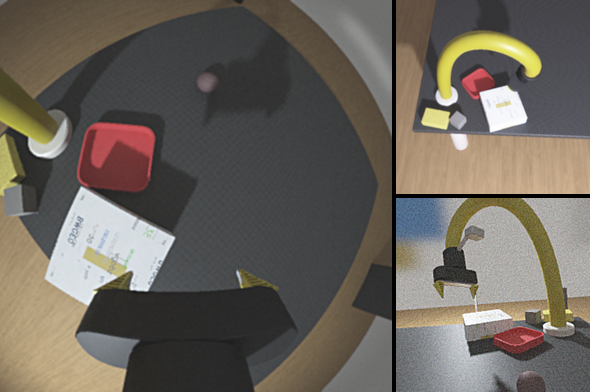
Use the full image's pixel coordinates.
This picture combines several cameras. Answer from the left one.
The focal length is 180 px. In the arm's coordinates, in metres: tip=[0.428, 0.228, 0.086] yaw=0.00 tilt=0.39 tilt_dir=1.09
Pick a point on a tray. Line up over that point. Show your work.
Tray: at (116, 157)
Spot straight below the gripper: (169, 246)
Gap right in the image ~ -0.088 m
Gap up in the image ~ 0.146 m
Image right, in the arm's axes = (cos(yaw), sin(yaw)) = (cos(0.00), sin(0.00)) = (1.000, 0.000)
Image up, in the arm's axes = (-sin(yaw), cos(yaw)) = (0.000, 1.000)
Move = gap right * image right + gap up * image up = -0.088 * (1.000, 0.000) + 0.146 * (0.000, 1.000) = (-0.088, 0.146) m
Target = tip + move = (0.428, 0.228) + (-0.088, 0.146) = (0.340, 0.374) m
Distance to move = sqrt((-0.088)**2 + 0.146**2) = 0.170 m
Lined up before moving (within 0.02 m)? 0.170 >= 0.02, so no
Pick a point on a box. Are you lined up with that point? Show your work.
Box: at (105, 247)
Spot straight below the gripper: (169, 246)
Gap right in the image ~ -0.093 m
Gap up in the image ~ 0.010 m
Image right, in the arm's axes = (cos(yaw), sin(yaw)) = (cos(0.00), sin(0.00)) = (1.000, 0.000)
Image up, in the arm's axes = (-sin(yaw), cos(yaw)) = (0.000, 1.000)
Move = gap right * image right + gap up * image up = -0.093 * (1.000, 0.000) + 0.010 * (0.000, 1.000) = (-0.093, 0.010) m
Target = tip + move = (0.428, 0.228) + (-0.093, 0.010) = (0.335, 0.238) m
Distance to move = sqrt((-0.093)**2 + 0.010**2) = 0.094 m
Lined up (within 0.02 m)? 0.094 >= 0.02, so no
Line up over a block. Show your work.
Block: at (19, 200)
Spot straight below the gripper: (169, 246)
Gap right in the image ~ -0.247 m
Gap up in the image ~ 0.072 m
Image right, in the arm's axes = (cos(yaw), sin(yaw)) = (cos(0.00), sin(0.00)) = (1.000, 0.000)
Image up, in the arm's axes = (-sin(yaw), cos(yaw)) = (0.000, 1.000)
Move = gap right * image right + gap up * image up = -0.247 * (1.000, 0.000) + 0.072 * (0.000, 1.000) = (-0.247, 0.072) m
Target = tip + move = (0.428, 0.228) + (-0.247, 0.072) = (0.181, 0.300) m
Distance to move = sqrt((-0.247)**2 + 0.072**2) = 0.257 m
Lined up before moving (within 0.02 m)? 0.257 >= 0.02, so no
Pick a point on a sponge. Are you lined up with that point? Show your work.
Sponge: at (5, 164)
Spot straight below the gripper: (169, 246)
Gap right in the image ~ -0.302 m
Gap up in the image ~ 0.134 m
Image right, in the arm's axes = (cos(yaw), sin(yaw)) = (cos(0.00), sin(0.00)) = (1.000, 0.000)
Image up, in the arm's axes = (-sin(yaw), cos(yaw)) = (0.000, 1.000)
Move = gap right * image right + gap up * image up = -0.302 * (1.000, 0.000) + 0.134 * (0.000, 1.000) = (-0.302, 0.134) m
Target = tip + move = (0.428, 0.228) + (-0.302, 0.134) = (0.126, 0.362) m
Distance to move = sqrt((-0.302)**2 + 0.134**2) = 0.330 m
Lined up (within 0.02 m)? 0.330 >= 0.02, so no
